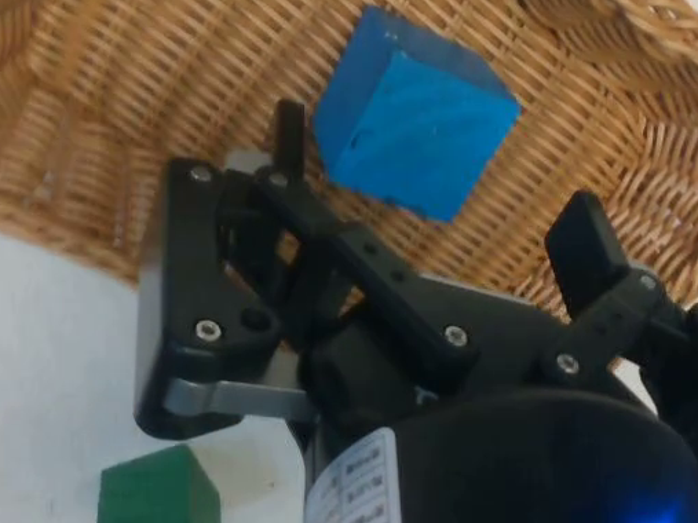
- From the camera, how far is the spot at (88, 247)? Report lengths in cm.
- 28.6 cm
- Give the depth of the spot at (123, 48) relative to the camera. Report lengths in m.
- 0.304 m
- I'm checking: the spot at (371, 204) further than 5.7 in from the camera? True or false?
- True
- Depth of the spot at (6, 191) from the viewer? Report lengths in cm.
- 27.5 cm
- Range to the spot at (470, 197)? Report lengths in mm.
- 364 mm
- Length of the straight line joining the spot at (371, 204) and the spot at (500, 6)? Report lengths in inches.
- 3.7 in
